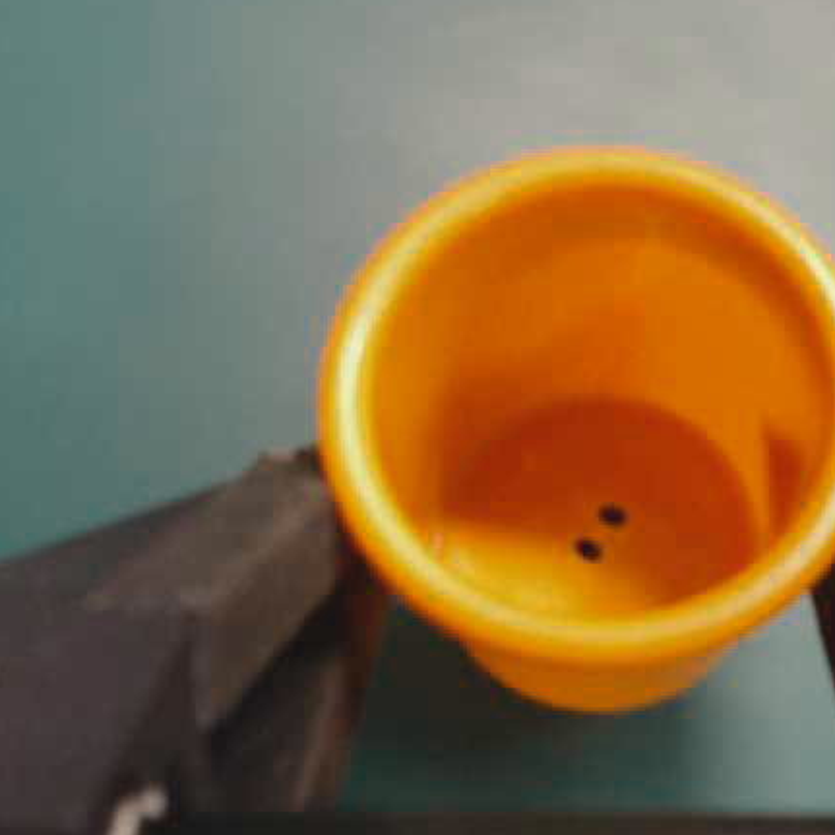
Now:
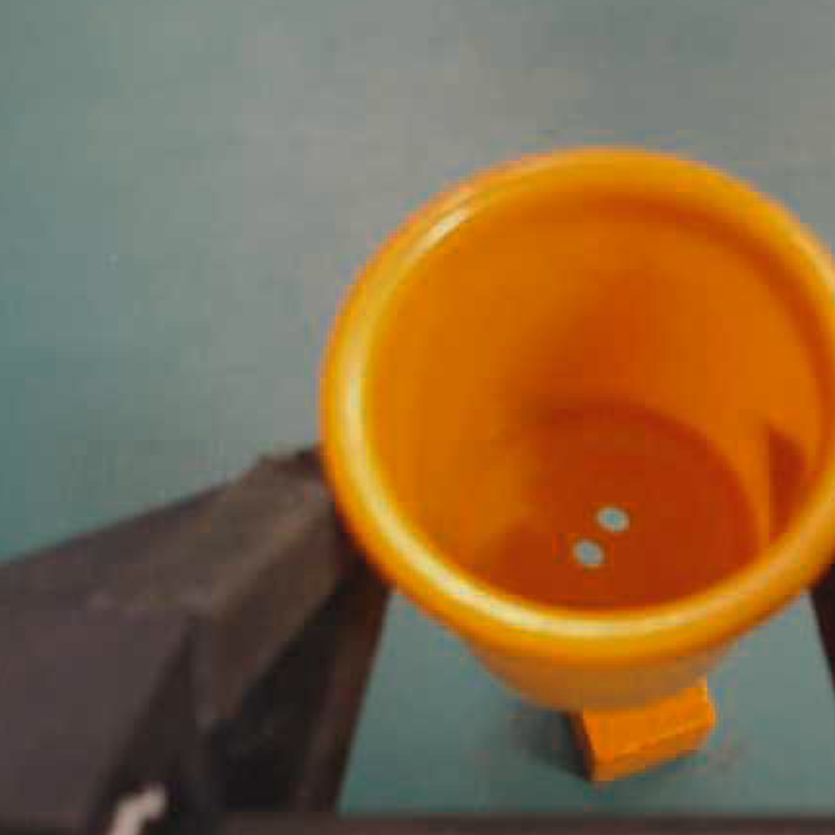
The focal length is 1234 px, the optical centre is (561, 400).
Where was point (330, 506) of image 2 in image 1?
on the gripper
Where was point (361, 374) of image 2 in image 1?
moved
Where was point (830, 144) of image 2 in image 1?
out of view
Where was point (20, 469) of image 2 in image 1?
out of view
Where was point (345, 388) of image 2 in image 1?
moved
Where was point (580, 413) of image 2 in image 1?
moved
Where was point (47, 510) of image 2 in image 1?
out of view
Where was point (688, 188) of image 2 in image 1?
moved
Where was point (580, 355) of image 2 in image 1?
moved
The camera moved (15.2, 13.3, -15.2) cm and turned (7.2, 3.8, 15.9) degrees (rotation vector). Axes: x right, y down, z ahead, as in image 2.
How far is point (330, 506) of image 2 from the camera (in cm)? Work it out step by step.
Same point in image 1: it moves with the camera, so can't triangulate
Depth by eye ≈ 10.9 cm
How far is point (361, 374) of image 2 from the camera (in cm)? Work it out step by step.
Same point in image 1: it moved, so can't triangulate
Depth by eye ≈ 11.6 cm
